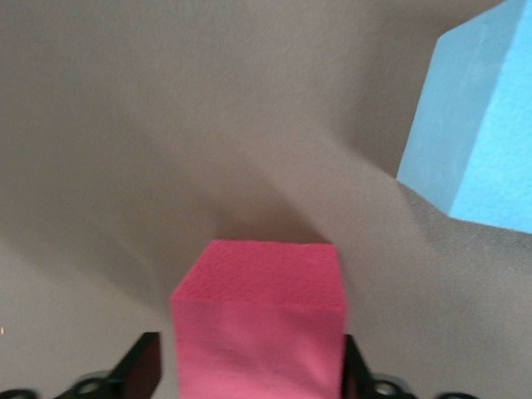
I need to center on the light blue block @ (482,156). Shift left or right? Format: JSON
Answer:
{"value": "right"}
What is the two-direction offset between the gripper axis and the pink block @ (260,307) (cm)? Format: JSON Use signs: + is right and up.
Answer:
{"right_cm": 0.7, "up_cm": 3.9}
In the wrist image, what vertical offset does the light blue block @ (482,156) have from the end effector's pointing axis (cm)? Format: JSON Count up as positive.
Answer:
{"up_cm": 8.6}
